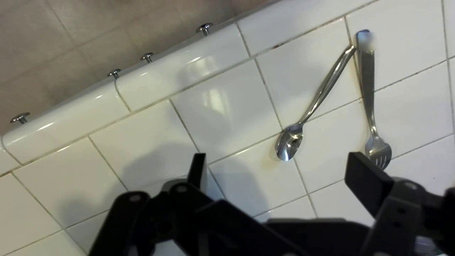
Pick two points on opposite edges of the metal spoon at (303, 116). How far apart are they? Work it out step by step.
True size ≈ 14.3 cm
Edges: (279, 158), (337, 60)
Apparent size = √((337 - 279)² + (158 - 60)²) = 114 px
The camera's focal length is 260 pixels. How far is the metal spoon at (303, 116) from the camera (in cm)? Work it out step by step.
Depth = focal length · true size / apparent size = 260 · 14.3 / 114 = 32.6 cm
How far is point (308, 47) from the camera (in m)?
0.31
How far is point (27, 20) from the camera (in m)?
1.13
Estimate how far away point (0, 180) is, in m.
0.34
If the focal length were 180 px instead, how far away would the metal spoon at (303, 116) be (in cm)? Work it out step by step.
Depth = focal length · true size / apparent size = 180 · 14.3 / 114 = 22.6 cm
